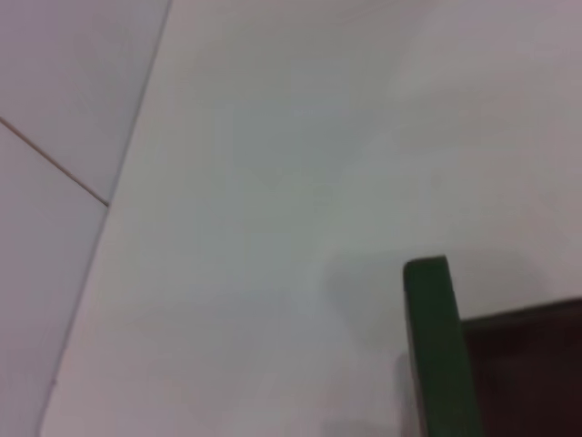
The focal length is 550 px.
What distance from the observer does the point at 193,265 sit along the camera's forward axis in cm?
35.7

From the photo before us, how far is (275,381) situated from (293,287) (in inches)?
2.10

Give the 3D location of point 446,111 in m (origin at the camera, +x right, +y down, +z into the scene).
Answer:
(0.097, -0.066, 0.334)

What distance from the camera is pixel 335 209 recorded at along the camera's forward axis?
332mm

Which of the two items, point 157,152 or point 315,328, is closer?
point 315,328

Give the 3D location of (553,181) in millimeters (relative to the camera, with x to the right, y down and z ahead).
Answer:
(136, -20, 283)

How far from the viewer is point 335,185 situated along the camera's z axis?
0.342 meters

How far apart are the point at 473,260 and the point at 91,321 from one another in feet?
0.793

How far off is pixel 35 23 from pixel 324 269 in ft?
0.857

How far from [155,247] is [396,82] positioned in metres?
0.196

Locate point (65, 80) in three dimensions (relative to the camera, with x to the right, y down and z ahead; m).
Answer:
(-0.159, -0.102, 0.405)

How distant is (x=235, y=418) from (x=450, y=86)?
0.762ft

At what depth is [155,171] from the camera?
0.426m

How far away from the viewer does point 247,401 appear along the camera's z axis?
294 mm

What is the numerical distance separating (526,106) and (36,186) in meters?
0.304

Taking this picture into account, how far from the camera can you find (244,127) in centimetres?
40.9

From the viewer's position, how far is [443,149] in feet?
1.052

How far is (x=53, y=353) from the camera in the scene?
352mm

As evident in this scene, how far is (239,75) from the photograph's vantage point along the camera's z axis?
17.72 inches

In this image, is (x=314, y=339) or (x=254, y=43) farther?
(x=254, y=43)

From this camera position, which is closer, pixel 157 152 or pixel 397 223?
pixel 397 223
